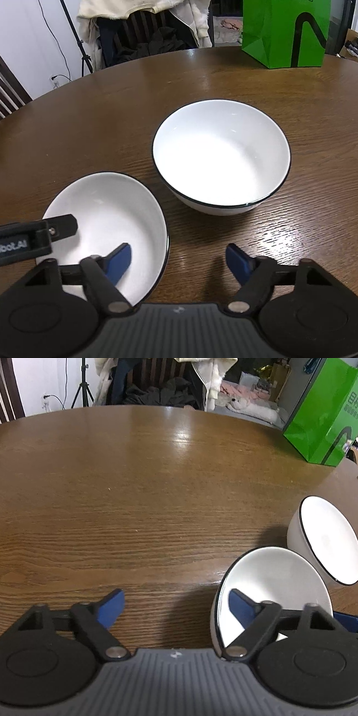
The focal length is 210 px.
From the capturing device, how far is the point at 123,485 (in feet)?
0.788

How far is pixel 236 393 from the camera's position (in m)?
2.341

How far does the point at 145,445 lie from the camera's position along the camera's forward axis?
0.944ft

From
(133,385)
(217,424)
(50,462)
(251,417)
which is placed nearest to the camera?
(50,462)

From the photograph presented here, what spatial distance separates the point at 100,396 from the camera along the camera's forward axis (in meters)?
0.837

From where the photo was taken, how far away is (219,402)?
87.30 inches

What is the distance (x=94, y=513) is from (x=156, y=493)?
0.254ft

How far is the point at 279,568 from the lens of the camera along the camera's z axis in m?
0.164

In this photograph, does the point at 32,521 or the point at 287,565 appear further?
the point at 32,521

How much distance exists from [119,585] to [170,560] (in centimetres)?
5.5

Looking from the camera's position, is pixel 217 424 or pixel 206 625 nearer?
pixel 206 625

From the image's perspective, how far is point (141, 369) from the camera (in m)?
0.776

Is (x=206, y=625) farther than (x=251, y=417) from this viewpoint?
No

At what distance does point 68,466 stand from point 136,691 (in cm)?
27.9

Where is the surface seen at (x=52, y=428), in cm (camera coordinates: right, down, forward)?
(-22.6, -19.6, 28.1)

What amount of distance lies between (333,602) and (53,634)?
0.308 m

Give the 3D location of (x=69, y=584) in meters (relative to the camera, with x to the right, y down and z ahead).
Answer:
(-0.102, 0.043, 0.169)

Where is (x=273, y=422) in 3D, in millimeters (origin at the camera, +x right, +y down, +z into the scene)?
(1263, -1543, 2234)

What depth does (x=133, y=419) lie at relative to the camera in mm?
325

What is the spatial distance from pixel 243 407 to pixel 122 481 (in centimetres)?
256.6

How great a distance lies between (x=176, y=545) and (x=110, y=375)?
40.76 inches

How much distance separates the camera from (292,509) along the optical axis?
0.285 meters

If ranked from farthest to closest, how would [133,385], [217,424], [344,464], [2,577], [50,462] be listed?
[133,385] → [344,464] → [217,424] → [50,462] → [2,577]
